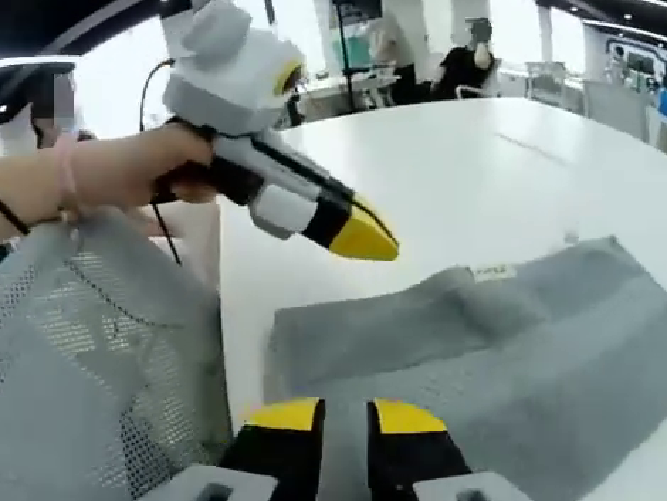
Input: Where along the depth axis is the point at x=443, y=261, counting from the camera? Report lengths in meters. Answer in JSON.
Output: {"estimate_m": 0.257}
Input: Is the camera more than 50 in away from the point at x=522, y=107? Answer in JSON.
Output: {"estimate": false}
